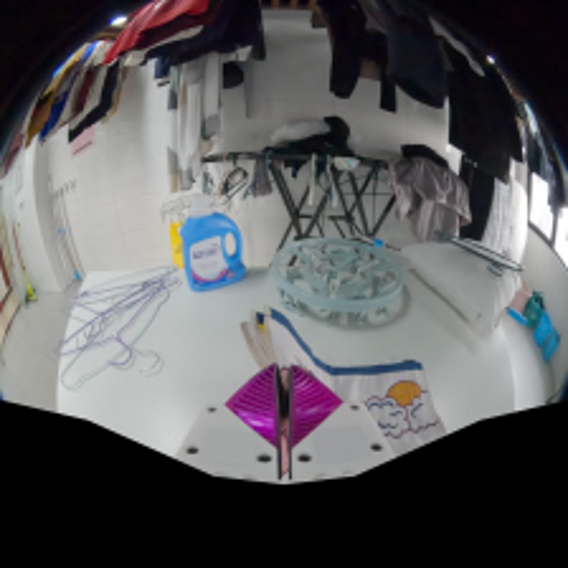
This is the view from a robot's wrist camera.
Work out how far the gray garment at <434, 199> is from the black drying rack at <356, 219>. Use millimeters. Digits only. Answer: 733
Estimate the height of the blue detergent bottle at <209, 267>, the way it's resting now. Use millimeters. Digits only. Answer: 214
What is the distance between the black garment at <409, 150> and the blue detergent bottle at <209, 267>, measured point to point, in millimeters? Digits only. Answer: 1396
